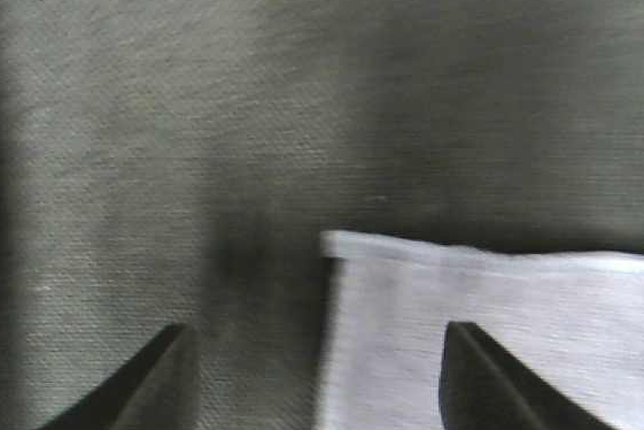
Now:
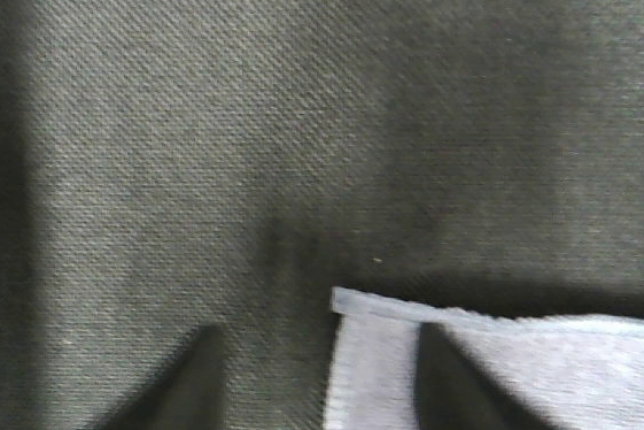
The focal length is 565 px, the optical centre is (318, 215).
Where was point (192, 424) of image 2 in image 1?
on the gripper
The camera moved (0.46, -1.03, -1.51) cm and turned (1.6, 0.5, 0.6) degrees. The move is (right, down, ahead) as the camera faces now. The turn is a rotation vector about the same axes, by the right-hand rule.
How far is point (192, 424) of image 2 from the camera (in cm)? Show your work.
In image 1: it moves with the camera, so can't triangulate
Depth by eye ≈ 9.4 cm
